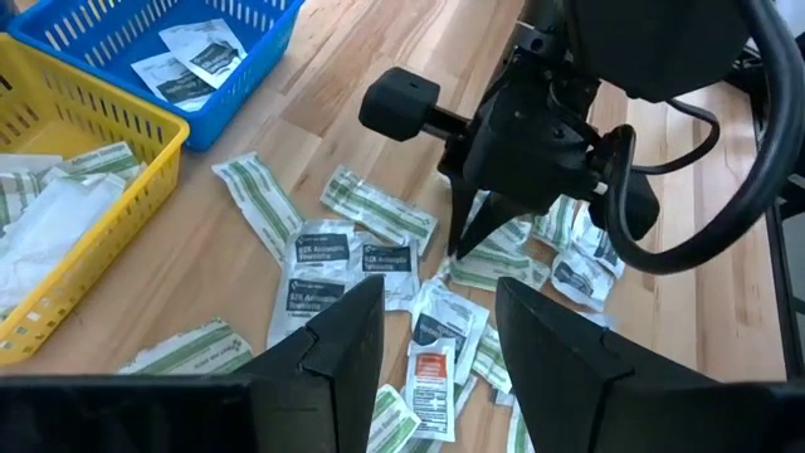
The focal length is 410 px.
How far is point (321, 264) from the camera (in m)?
0.271
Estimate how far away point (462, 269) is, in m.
0.302
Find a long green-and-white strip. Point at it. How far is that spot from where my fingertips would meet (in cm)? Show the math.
Where the fingertips would meet: pixel (442, 301), depth ~ 11.0 cm
Long green-and-white strip: pixel (272, 215), depth ~ 27.7 cm
Ahead = object depth - fingertip depth = 27.7 - 11.0 = 16.7 cm
Right of the fingertips ~ -10.0 cm
Down from the fingertips ~ -2.9 cm
Total distance = sqrt(ahead**2 + right**2 + down**2) = sqrt(16.7**2 + (-10.0)**2 + (-2.9)**2) = 19.7 cm
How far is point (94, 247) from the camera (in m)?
0.199
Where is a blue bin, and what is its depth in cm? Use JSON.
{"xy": [98, 33], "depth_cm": 26.8}
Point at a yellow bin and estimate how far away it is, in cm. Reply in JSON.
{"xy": [68, 113], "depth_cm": 25.2}
